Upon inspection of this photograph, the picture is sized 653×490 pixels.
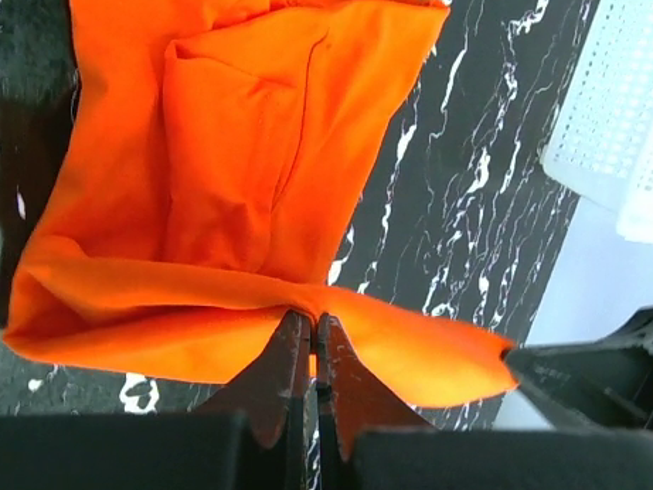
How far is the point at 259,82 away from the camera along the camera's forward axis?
0.912 feet

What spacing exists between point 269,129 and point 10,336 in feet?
0.503

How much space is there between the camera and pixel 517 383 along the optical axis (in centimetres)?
30.1

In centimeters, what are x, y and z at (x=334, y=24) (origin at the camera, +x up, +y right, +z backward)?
(11.7, 0.4, -29.4)

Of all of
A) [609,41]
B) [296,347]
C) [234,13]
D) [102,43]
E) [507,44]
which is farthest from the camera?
[609,41]

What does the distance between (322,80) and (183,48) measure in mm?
77

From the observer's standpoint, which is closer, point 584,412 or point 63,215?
point 63,215

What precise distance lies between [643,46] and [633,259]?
313mm

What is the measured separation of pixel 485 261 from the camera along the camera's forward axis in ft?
1.893

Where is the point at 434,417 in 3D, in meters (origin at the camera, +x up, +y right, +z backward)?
(-0.196, 0.123, -0.627)

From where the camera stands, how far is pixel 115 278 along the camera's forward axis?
205 mm

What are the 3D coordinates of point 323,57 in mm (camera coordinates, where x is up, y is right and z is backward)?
(101, -2, -297)

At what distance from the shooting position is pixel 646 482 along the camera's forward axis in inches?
1.27

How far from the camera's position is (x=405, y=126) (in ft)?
1.343

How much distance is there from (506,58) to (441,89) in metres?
0.090

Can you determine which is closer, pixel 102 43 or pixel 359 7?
pixel 102 43

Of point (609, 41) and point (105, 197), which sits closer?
point (105, 197)

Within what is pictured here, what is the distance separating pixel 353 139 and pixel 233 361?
0.553 ft

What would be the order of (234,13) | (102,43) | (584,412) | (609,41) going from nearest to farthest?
(102,43)
(234,13)
(584,412)
(609,41)

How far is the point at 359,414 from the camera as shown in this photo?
0.262 ft

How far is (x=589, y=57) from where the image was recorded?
54.9cm

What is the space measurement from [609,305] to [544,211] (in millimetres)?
198

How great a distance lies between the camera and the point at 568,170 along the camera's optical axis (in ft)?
1.824
